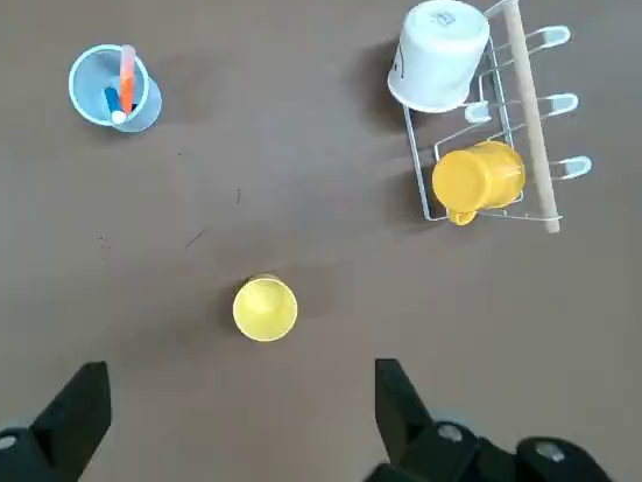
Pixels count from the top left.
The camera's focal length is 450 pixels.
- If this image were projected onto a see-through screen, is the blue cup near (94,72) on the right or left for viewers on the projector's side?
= left
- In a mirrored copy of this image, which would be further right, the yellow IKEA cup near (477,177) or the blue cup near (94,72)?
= the blue cup
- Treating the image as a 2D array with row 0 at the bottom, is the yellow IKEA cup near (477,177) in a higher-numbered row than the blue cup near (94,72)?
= no
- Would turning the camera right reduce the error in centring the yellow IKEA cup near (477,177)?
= yes
